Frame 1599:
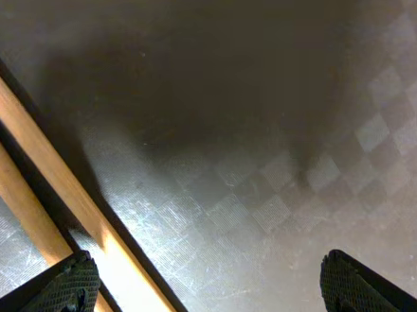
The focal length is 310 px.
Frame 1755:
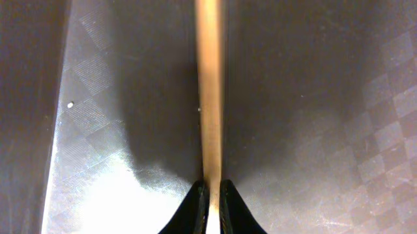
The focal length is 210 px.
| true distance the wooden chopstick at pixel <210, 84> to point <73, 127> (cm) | 6 |
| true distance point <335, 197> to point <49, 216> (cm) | 14 |
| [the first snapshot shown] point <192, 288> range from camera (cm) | 12 |
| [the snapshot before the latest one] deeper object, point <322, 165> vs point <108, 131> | point <322, 165> |
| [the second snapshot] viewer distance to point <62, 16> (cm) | 7 |
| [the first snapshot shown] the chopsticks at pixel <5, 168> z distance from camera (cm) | 9 |
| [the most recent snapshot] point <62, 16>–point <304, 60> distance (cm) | 9 |
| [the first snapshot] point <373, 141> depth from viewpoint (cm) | 12 |
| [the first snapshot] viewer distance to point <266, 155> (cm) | 11 |
